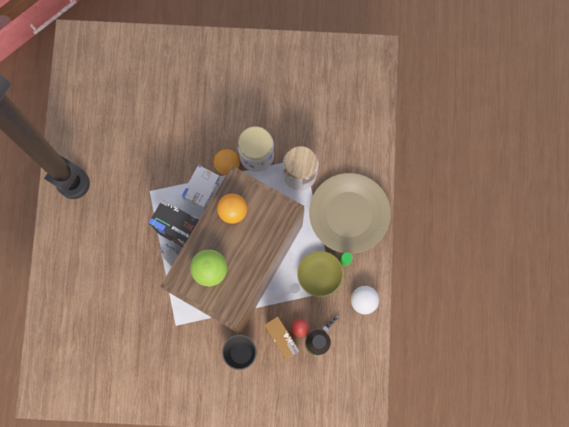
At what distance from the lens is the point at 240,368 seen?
1.956m

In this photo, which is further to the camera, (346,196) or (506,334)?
(506,334)

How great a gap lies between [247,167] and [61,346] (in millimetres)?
623

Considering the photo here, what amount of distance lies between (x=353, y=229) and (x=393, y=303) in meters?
0.794

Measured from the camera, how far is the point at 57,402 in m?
2.018

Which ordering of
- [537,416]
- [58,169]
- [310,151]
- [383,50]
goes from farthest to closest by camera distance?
[537,416] → [383,50] → [310,151] → [58,169]

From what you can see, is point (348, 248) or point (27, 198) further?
point (27, 198)

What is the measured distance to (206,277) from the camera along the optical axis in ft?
5.794

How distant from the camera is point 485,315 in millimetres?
2806

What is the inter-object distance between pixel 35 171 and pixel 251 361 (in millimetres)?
1293

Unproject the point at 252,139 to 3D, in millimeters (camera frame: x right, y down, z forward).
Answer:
(-76, -173, 2001)

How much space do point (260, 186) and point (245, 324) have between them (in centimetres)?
37.3

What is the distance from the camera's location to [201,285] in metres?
1.828

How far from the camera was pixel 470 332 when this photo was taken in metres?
2.796

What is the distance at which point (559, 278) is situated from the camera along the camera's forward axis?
282.7 cm

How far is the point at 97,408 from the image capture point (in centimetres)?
201.5

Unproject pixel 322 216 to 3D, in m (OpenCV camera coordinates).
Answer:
(0.093, 0.008, 2.089)
